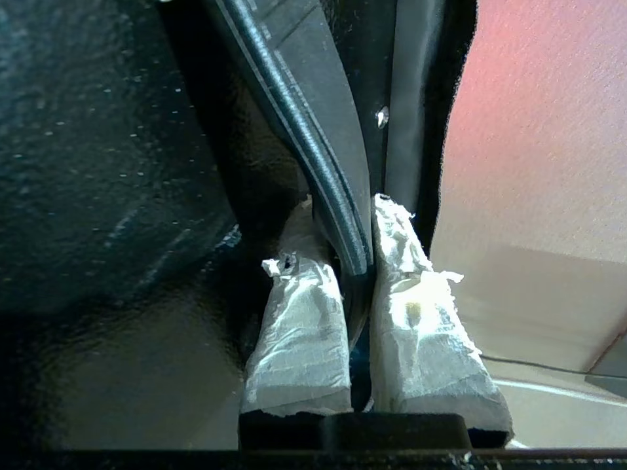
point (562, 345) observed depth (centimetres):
47.7
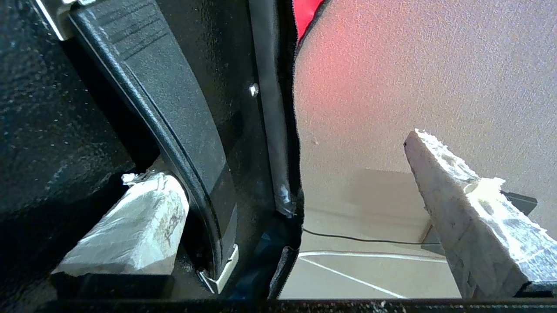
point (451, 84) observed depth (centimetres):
32.0
